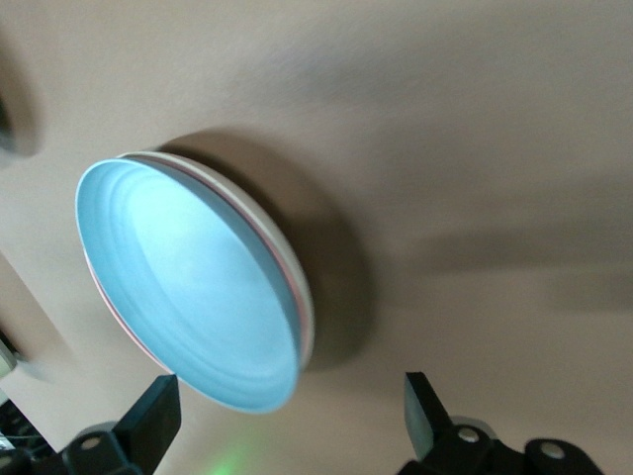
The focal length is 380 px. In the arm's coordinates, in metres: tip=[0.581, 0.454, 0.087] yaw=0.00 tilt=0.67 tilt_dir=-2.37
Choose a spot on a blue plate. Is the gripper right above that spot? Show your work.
Blue plate: at (185, 271)
Spot straight below the gripper: (369, 272)
Gap right in the picture ≈ -0.144 m
Gap up in the picture ≈ -0.041 m
Picture right, in the arm's axes = (cos(yaw), sin(yaw)) = (cos(0.00), sin(0.00)) = (1.000, 0.000)
Picture up, in the arm's axes = (-sin(yaw), cos(yaw)) = (0.000, 1.000)
Move = gap right · picture right + gap up · picture up = -0.144 · (1.000, 0.000) + (-0.041) · (0.000, 1.000) = (-0.144, -0.041) m
New position = tip + move = (0.581, 0.454) + (-0.144, -0.041) = (0.437, 0.413) m
Length of the move = √((-0.144)² + (-0.041)²) = 0.150 m
Lined up (within 0.02 m)? 0.150 ≥ 0.02, so no
